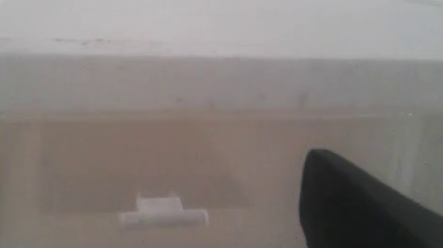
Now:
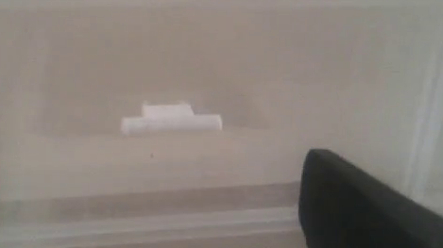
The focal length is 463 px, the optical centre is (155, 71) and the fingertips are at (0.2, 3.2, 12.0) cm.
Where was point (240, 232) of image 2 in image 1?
out of view
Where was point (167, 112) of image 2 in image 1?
[159, 206]
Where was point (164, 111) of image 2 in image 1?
[157, 206]
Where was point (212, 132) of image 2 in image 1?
[199, 223]
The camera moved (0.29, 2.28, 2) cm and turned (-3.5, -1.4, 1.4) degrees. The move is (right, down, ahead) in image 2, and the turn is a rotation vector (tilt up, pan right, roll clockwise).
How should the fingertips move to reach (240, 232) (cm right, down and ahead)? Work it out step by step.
Same point in image 1: out of view, so can't triangulate
Estimated depth ≈ 16.6 cm
Right of the camera = (x - centre x) * depth / focal length = (240 - 155) * 16.6 / 463 = 3.0 cm
Down from the camera = (y - centre y) * depth / focal length = (232 - 71) * 16.6 / 463 = 5.8 cm
Offset = (right, down, depth) - fingertips = (3.0, 5.8, 16.6) - (0.2, 3.2, 12.0) = (2.8, 2.6, 4.6) cm
Is that point where the fingertips would close? no
